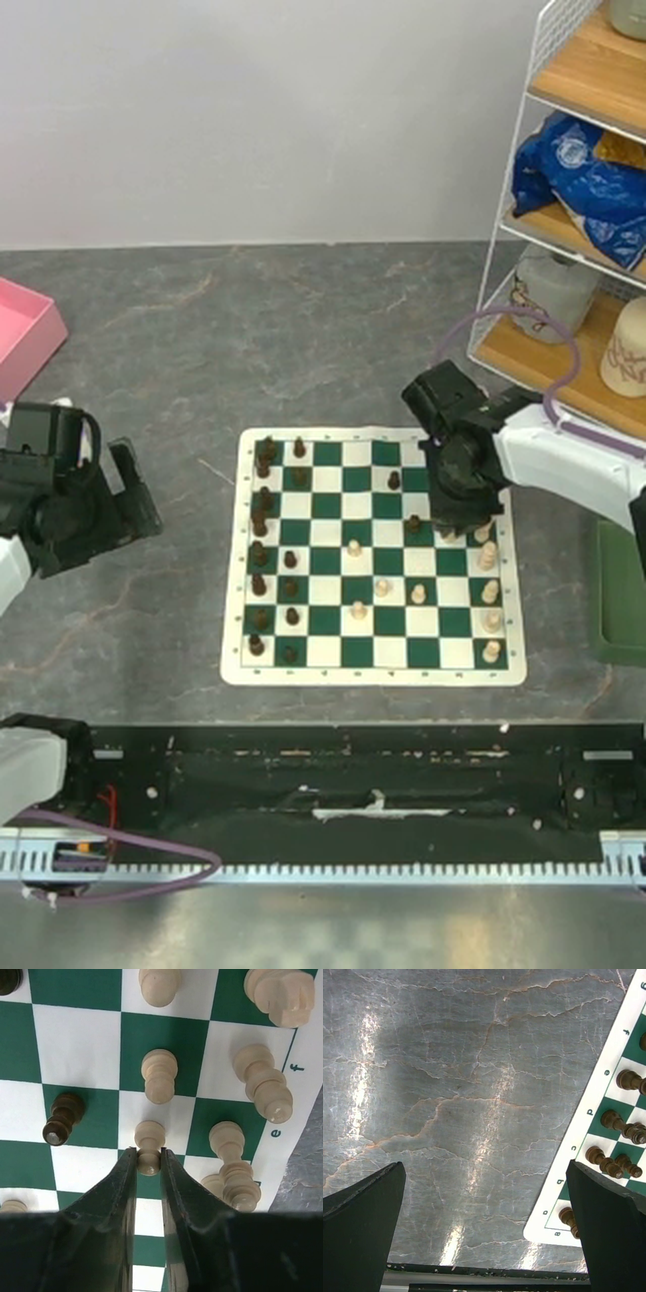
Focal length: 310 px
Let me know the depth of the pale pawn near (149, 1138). 6.0 inches
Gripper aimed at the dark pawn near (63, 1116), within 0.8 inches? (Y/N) N
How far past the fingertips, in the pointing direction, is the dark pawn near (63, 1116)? 0.3 inches
